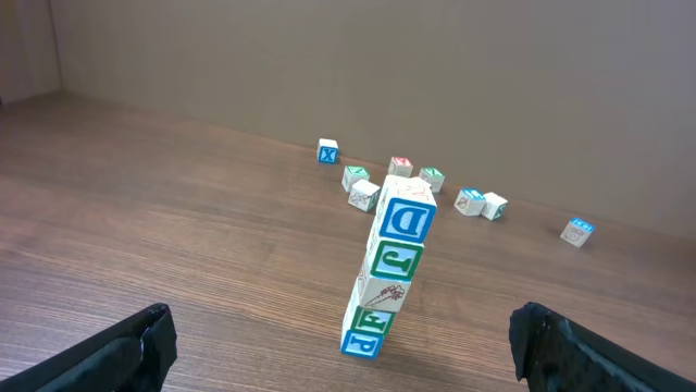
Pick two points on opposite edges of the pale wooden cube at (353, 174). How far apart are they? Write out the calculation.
Actual size ≈ 4.2 cm
Endpoints: (341, 182), (366, 167)
Size in the image = √((366 - 341)² + (182 - 167)²) = 29 px
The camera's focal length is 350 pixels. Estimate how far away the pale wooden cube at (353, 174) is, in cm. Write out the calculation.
Depth = focal length · actual size / size in the image = 350 · 4.2 / 29 = 50.7 cm
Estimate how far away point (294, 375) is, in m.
0.26
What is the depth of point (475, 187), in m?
0.64
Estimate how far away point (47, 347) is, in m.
0.23
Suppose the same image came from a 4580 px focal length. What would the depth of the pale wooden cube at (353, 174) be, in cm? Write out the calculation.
Depth = focal length · actual size / size in the image = 4580 · 4.2 / 29 = 663.3 cm
